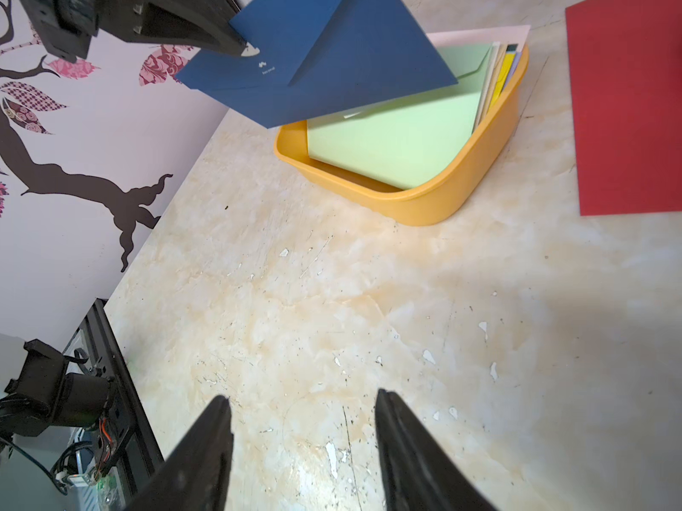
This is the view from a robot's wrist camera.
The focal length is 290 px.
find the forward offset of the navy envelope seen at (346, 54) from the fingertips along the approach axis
16.1 cm
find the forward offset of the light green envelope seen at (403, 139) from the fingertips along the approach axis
21.5 cm
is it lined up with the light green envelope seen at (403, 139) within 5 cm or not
No
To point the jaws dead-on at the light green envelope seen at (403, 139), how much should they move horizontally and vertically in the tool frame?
Right by 8.9 cm; up by 5.2 cm
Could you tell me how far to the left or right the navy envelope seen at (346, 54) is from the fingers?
Right by 2.6 cm
